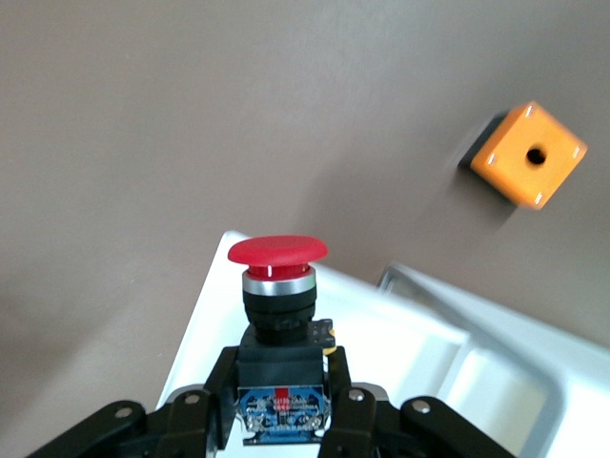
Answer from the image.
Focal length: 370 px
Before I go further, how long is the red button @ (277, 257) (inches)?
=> 1.5 inches
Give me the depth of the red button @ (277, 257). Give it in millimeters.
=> 144 millimeters
